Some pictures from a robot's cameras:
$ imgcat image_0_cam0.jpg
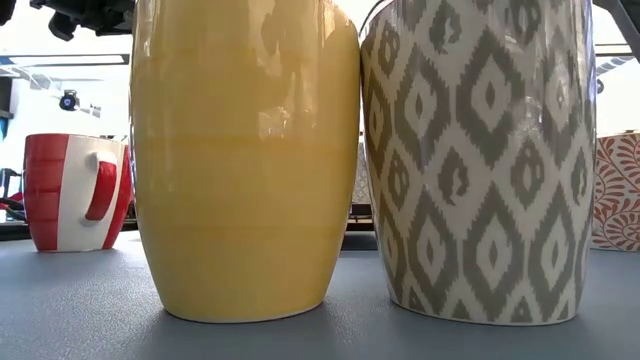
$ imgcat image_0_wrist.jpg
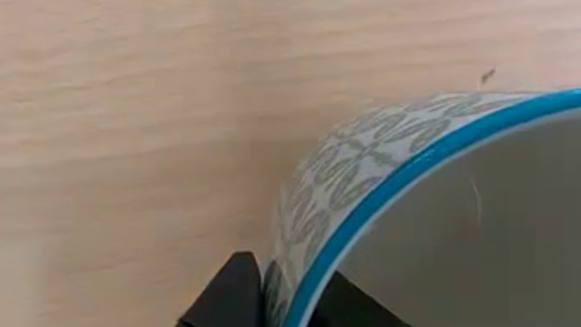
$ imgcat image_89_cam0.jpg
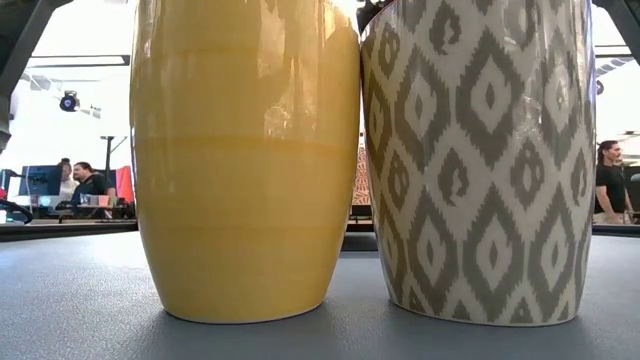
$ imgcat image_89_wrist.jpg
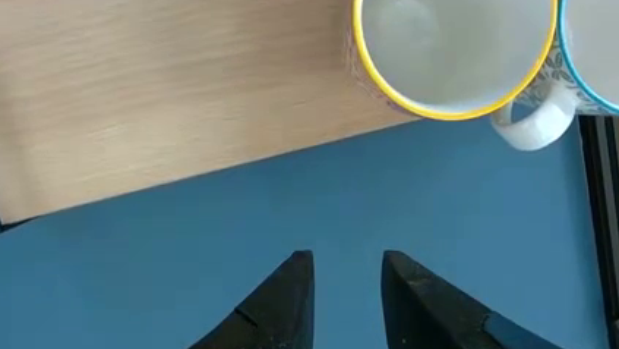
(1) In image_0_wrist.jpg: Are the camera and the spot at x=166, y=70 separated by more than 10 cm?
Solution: yes
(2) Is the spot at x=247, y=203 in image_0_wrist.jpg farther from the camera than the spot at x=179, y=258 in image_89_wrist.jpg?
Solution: no
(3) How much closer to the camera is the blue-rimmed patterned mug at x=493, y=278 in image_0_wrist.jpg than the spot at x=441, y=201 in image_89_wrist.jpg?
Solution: 23.2 cm
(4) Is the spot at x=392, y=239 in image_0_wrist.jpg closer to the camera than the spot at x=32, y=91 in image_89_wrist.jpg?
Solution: yes
